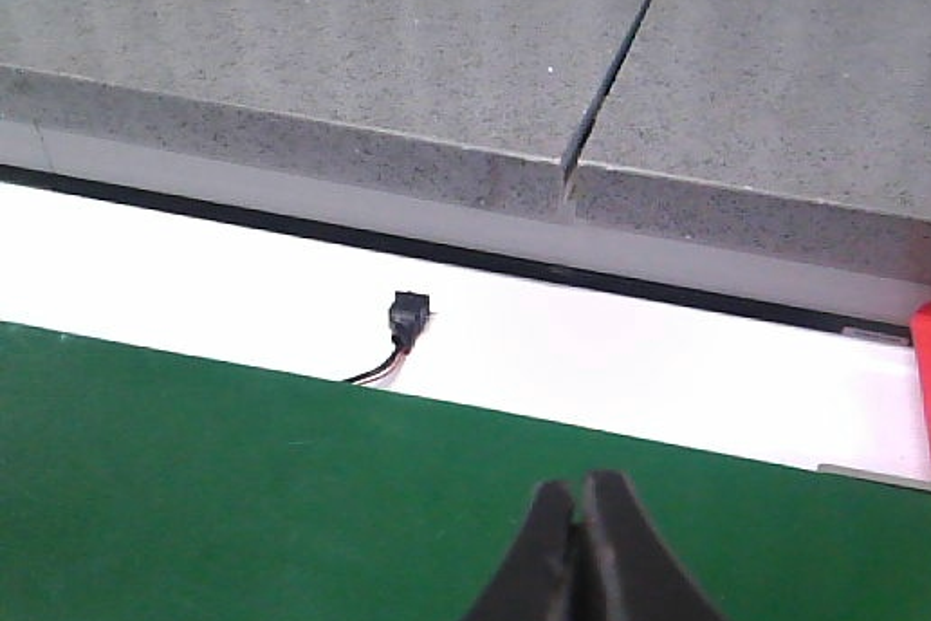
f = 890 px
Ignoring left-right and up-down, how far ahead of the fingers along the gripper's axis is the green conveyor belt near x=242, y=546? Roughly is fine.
Along where the gripper points, the separation between its tips and the green conveyor belt near x=242, y=546 is 18 cm.
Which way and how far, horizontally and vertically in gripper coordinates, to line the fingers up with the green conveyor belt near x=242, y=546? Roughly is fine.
The alignment correction needed for the green conveyor belt near x=242, y=546 in the tool frame is 13 cm to the left and 13 cm down.
